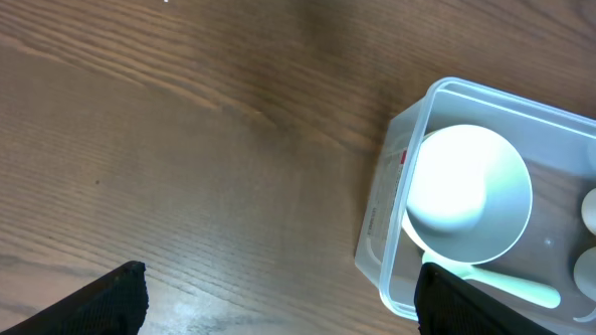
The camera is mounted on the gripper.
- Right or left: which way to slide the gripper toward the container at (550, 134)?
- Right.
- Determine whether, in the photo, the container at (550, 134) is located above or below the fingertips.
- Above.
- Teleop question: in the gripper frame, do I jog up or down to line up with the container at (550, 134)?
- Down.
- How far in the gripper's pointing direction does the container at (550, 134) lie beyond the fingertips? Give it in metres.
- 0.199 metres.
